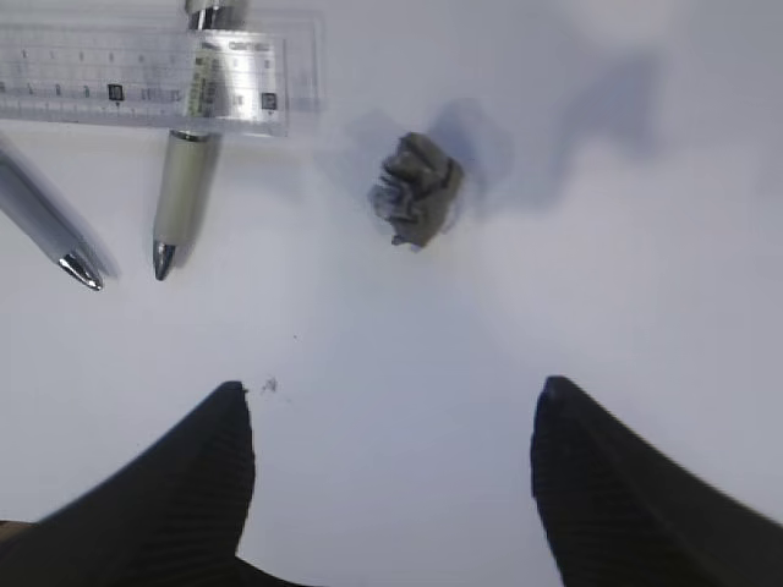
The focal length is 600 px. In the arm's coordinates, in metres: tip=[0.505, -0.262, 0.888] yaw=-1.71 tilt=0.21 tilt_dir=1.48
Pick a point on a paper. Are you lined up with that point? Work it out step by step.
Paper: at (419, 186)
Spot straight below the gripper: (438, 237)
Error right in the image ≈ -0.003 m
Error up in the image ≈ 0.025 m
Image right, in the arm's axes = (cos(yaw), sin(yaw)) = (cos(-1.71), sin(-1.71)) = (-0.139, -0.990)
Image up, in the arm's axes = (-sin(yaw), cos(yaw)) = (0.990, -0.139)
Move = error right · image right + error up · image up = -0.003 · (-0.139, -0.990) + 0.025 · (0.990, -0.139) = (0.025, -0.001) m
Target = tip + move = (0.505, -0.262) + (0.025, -0.001) = (0.530, -0.263) m
Distance to move = √(0.025² + (-0.001)²) = 0.025 m
Lined up (within 0.02 m)? 0.025 ≥ 0.02, so no
